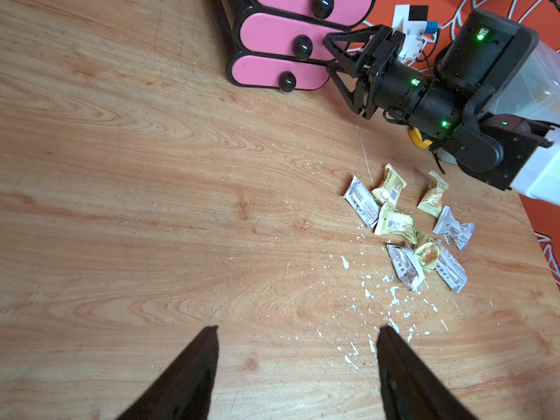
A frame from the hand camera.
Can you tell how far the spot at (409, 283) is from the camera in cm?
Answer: 34.0 centimeters.
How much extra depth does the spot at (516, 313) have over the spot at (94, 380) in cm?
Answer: 22.2 centimeters.
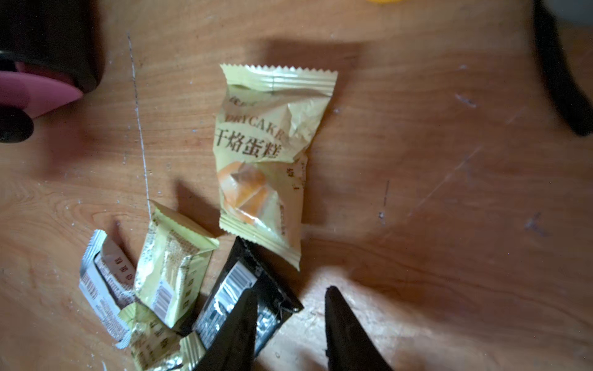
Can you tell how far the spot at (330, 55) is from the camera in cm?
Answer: 10.1 centimeters.
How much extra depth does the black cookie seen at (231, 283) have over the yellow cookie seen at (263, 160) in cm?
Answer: 3.0 centimeters.
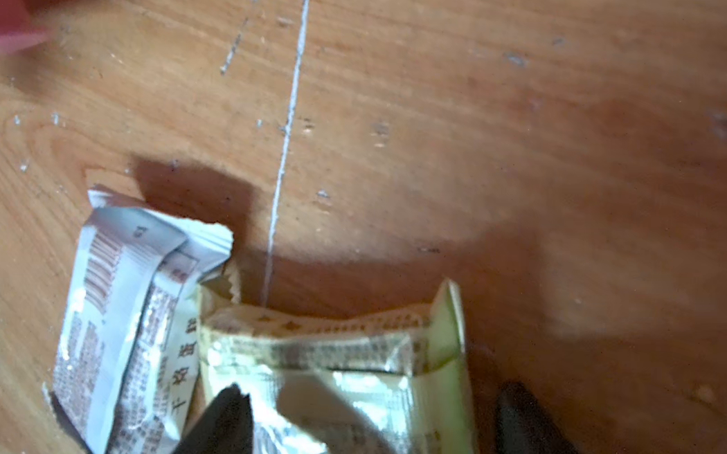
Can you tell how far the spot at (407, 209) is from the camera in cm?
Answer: 10.8 centimeters.
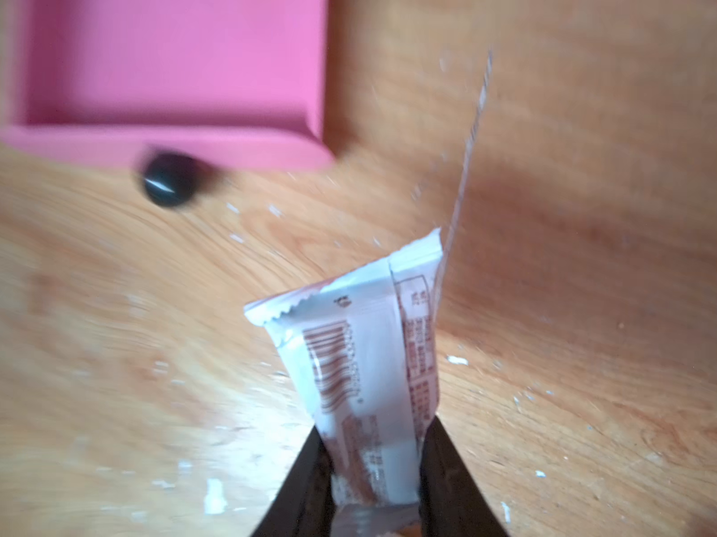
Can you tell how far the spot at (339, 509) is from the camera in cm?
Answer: 7.9 centimeters.
